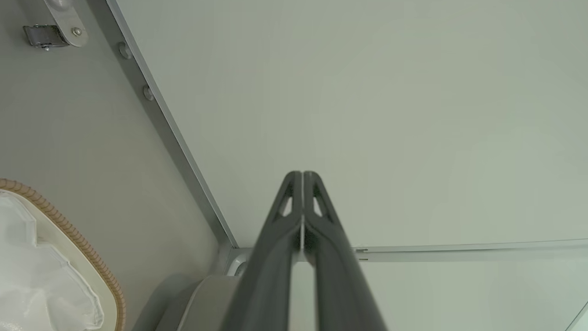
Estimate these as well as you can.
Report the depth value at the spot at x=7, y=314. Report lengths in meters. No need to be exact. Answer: approx. 0.34m
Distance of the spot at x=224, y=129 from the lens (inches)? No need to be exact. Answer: approx. 26in
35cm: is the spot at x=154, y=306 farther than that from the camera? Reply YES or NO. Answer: YES
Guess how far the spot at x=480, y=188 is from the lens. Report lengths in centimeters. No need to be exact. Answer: approx. 66cm
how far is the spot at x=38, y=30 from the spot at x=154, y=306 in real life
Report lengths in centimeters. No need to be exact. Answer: approx. 60cm
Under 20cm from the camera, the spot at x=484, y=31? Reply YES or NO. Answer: NO
